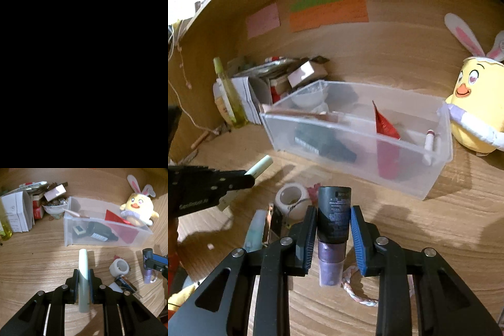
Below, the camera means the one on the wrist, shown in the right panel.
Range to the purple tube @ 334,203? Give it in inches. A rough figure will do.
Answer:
about 4 in
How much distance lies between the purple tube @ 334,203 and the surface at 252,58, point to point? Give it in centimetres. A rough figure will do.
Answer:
about 57 cm
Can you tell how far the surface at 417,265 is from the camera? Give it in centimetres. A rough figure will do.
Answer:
about 6 cm
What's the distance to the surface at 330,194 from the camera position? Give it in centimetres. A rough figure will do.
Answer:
about 11 cm
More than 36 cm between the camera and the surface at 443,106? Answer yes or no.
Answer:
no
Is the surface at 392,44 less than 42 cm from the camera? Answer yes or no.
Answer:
yes
